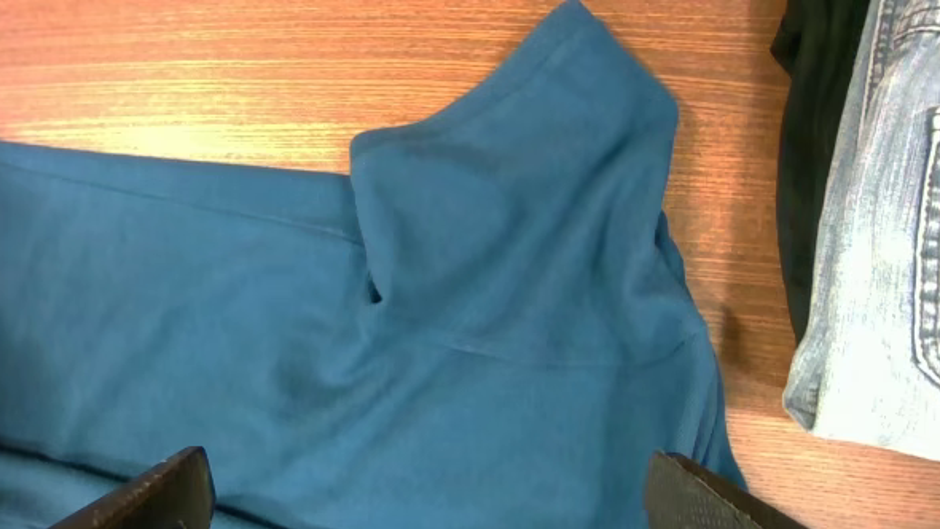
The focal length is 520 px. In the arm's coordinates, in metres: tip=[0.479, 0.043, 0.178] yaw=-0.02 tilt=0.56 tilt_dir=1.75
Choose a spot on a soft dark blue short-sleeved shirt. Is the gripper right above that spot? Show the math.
Soft dark blue short-sleeved shirt: at (407, 327)
Where the gripper would land: (482, 391)
Offset right in the picture ≈ -0.042 m
Offset up in the picture ≈ 0.034 m
Picture right, in the arm's axes = (cos(yaw), sin(yaw)) = (cos(-0.02), sin(-0.02)) = (1.000, -0.020)
Picture up, in the arm's axes = (-sin(yaw), cos(yaw)) = (0.020, 1.000)
Move = offset right × picture right + offset up × picture up = -0.042 × (1.000, -0.020) + 0.034 × (0.020, 1.000) = (-0.041, 0.035) m
New position = tip + move = (0.479, 0.043) + (-0.041, 0.035) = (0.438, 0.078) m
Length of the move = √((-0.041)² + 0.035²) = 0.054 m
Lined up (within 0.02 m)? 0.054 ≥ 0.02, so no
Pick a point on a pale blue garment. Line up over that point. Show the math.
Pale blue garment: at (870, 381)
Where the gripper would land: (482, 391)
Offset right in the picture ≈ 0.163 m
Offset up in the picture ≈ 0.010 m
Picture right, in the arm's axes = (cos(yaw), sin(yaw)) = (cos(-0.02), sin(-0.02)) = (1.000, -0.020)
Picture up, in the arm's axes = (-sin(yaw), cos(yaw)) = (0.020, 1.000)
Move = offset right × picture right + offset up × picture up = 0.163 × (1.000, -0.020) + 0.010 × (0.020, 1.000) = (0.163, 0.007) m
New position = tip + move = (0.479, 0.043) + (0.163, 0.007) = (0.642, 0.050) m
Length of the move = √(0.163² + 0.007²) = 0.163 m
Lined up before the move (within 0.02 m)? 0.163 ≥ 0.02, so no
